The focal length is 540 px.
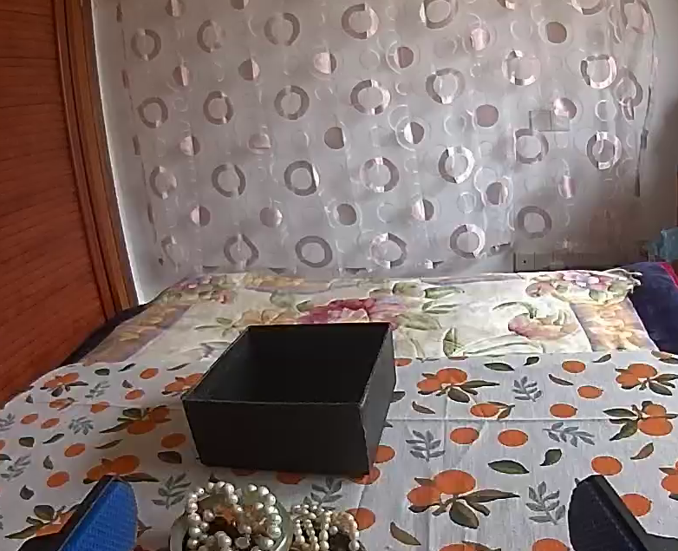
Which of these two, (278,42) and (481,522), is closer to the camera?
(481,522)

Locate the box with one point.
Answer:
(296, 396)

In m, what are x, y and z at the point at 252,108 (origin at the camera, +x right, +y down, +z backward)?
(-0.366, -0.718, -2.186)

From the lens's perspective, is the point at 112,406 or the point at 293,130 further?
the point at 293,130

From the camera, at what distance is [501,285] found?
138.8cm

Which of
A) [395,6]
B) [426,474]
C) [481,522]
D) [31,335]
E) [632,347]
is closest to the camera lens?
[481,522]

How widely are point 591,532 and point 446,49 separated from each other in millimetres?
2158

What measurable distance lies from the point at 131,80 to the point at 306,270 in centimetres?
121.0

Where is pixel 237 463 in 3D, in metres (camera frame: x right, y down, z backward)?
(-0.072, 0.131, -0.354)

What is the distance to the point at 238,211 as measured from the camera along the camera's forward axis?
2.33 metres

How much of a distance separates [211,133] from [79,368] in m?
1.85

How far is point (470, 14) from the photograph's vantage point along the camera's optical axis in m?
1.92

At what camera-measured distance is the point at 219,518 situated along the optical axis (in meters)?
0.28

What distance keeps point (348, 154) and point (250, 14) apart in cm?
75.2

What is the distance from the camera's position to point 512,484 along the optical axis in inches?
12.01

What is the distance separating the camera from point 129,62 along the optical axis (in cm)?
219.6

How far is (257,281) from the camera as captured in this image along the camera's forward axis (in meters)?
1.60

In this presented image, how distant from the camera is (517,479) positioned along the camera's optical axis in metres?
0.31
